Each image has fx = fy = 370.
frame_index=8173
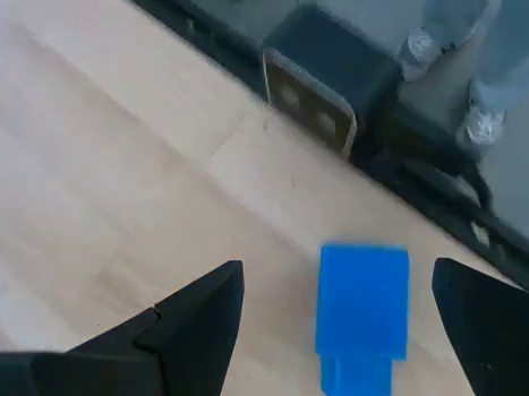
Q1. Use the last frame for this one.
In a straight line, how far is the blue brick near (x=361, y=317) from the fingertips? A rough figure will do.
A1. 1 inch.

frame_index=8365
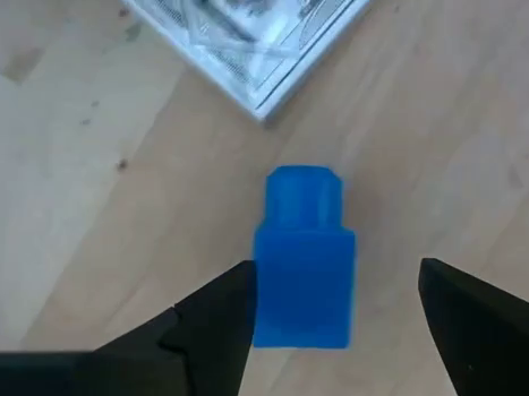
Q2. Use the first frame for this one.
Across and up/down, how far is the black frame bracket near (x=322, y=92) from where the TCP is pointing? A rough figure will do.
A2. Left by 0 inches and up by 2 inches.

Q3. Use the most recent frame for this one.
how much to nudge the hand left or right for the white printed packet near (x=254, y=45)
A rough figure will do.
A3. Left by 1 inch.

